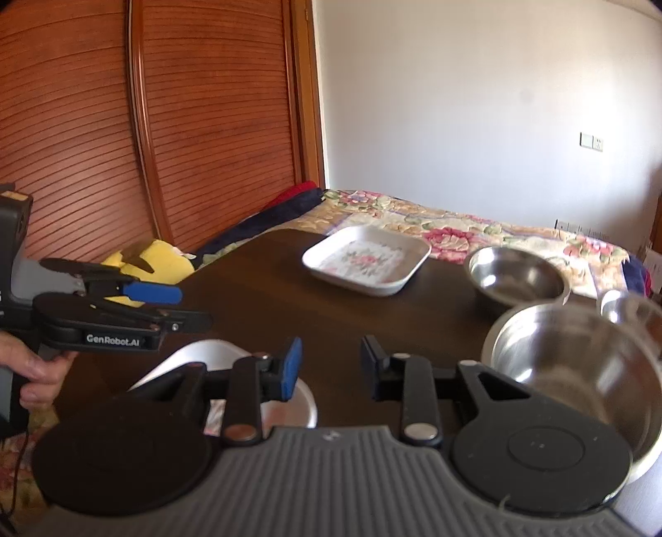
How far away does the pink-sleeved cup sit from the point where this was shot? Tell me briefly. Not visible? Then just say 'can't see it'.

can't see it

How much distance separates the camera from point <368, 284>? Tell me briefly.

It's roughly 332 millimeters from the lens.

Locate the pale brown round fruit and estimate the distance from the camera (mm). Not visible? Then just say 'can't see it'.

can't see it

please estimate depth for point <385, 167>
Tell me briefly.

It's about 2044 millimeters away.

